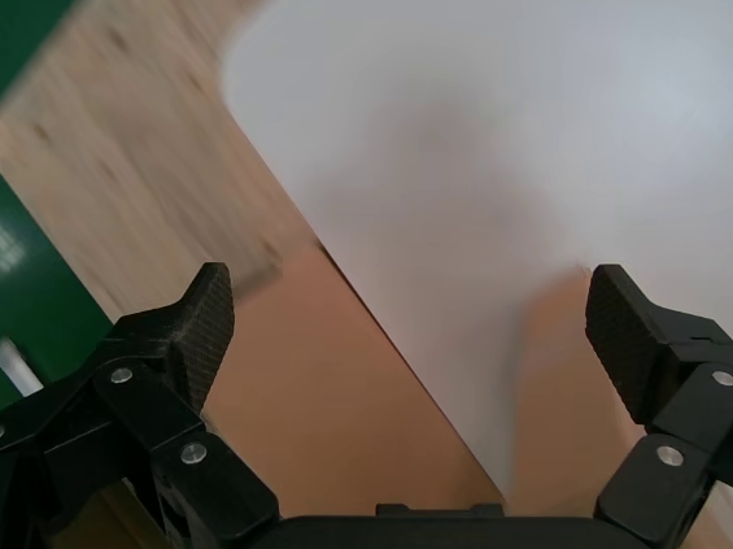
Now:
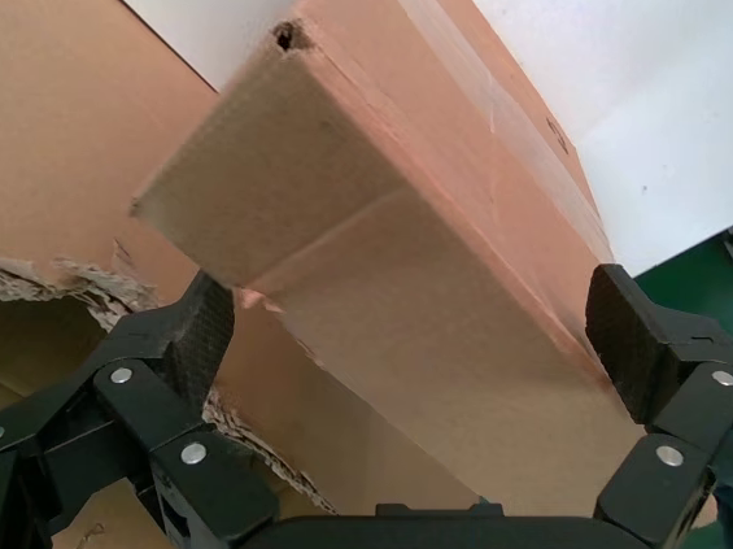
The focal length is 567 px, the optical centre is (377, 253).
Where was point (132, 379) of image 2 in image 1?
on the gripper
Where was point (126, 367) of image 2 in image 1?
on the gripper
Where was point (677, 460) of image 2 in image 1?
on the gripper
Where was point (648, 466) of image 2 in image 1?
on the gripper
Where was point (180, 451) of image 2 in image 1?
on the gripper
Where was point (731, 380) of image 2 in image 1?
on the gripper
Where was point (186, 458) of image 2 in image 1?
on the gripper
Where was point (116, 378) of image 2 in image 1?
on the gripper
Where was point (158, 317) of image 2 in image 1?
on the gripper
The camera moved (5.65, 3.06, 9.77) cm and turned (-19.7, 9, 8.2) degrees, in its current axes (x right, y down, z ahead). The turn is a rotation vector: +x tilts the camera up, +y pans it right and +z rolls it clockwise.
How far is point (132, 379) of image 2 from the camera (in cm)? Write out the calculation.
Same point in image 1: it moves with the camera, so can't triangulate
Estimated depth ≈ 10.5 cm
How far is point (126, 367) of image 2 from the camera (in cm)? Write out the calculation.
Same point in image 1: it moves with the camera, so can't triangulate
Estimated depth ≈ 10.9 cm
